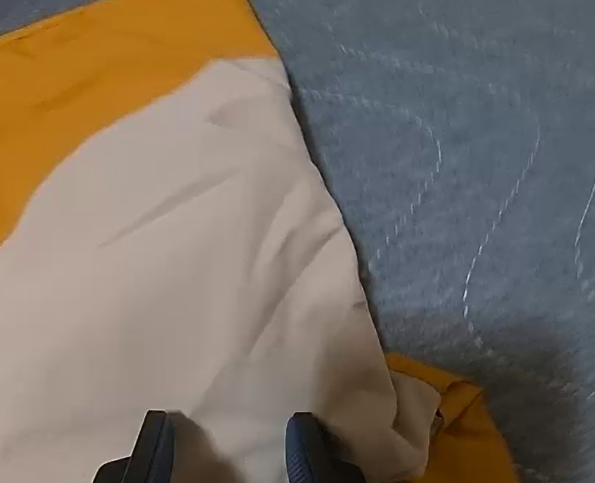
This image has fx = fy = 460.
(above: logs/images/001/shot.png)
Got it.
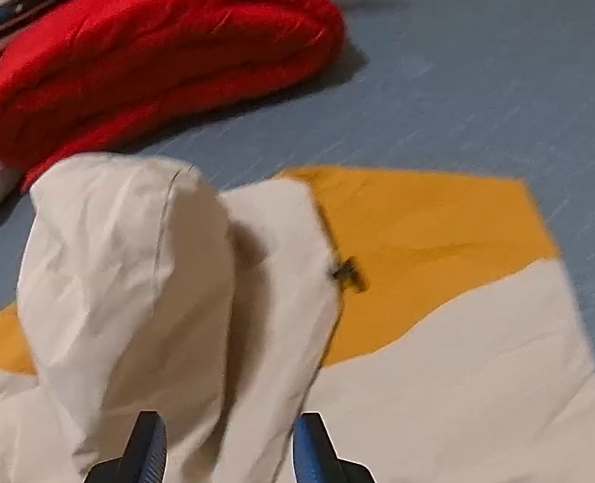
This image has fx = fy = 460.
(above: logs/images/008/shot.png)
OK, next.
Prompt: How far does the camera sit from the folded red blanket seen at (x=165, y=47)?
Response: The image puts the folded red blanket seen at (x=165, y=47) at a depth of 20.5 inches.

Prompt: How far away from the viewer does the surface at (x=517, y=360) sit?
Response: Looking through the camera, the surface at (x=517, y=360) is about 10.1 inches away.

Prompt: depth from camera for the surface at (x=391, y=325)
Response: The image puts the surface at (x=391, y=325) at a depth of 12.0 inches.

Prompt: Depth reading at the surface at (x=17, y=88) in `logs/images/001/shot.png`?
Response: From where the picture was taken, the surface at (x=17, y=88) in `logs/images/001/shot.png` is about 8.6 inches away.

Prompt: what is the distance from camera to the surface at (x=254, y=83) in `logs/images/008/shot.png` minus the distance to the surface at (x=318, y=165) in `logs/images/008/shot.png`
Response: Taking the surface at (x=318, y=165) in `logs/images/008/shot.png` as the reference, the surface at (x=254, y=83) in `logs/images/008/shot.png` is farther away by 4.4 inches.

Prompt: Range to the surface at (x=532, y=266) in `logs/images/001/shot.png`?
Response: From where the picture was taken, the surface at (x=532, y=266) in `logs/images/001/shot.png` is about 5.7 inches away.

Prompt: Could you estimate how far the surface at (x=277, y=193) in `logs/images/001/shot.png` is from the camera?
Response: The surface at (x=277, y=193) in `logs/images/001/shot.png` lies at roughly 5.7 inches from the camera.

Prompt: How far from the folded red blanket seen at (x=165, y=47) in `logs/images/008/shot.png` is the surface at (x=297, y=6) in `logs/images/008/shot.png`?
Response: The distance separating the surface at (x=297, y=6) in `logs/images/008/shot.png` and the folded red blanket seen at (x=165, y=47) in `logs/images/008/shot.png` is roughly 6.7 inches.

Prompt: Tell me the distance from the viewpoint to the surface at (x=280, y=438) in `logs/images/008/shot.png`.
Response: The surface at (x=280, y=438) in `logs/images/008/shot.png` has a depth from the camera of 10.6 inches.

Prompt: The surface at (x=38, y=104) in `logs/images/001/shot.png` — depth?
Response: The z-distance from the camera to the surface at (x=38, y=104) in `logs/images/001/shot.png` is 8.1 inches.

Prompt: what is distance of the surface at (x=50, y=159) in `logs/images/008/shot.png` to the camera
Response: From where the picture was taken, the surface at (x=50, y=159) in `logs/images/008/shot.png` is about 25.5 inches away.

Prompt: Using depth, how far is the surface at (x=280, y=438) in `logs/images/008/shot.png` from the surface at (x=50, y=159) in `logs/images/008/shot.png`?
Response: Straight-line distance, the surface at (x=280, y=438) in `logs/images/008/shot.png` to the surface at (x=50, y=159) in `logs/images/008/shot.png`: 23.6 inches.

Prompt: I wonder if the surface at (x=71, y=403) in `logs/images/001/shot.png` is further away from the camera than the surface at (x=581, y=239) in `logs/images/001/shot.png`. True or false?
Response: false

